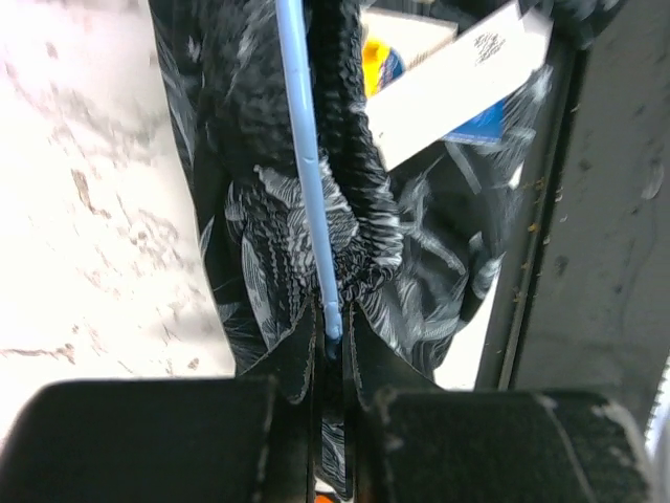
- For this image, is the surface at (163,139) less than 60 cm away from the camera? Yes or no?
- Yes
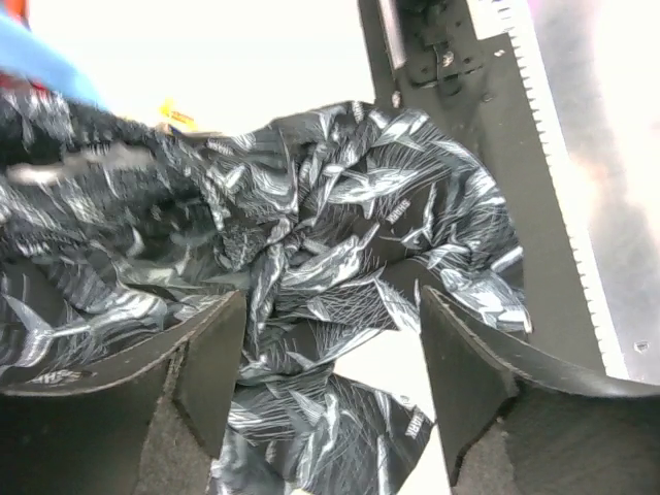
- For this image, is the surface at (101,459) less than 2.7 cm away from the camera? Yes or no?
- No
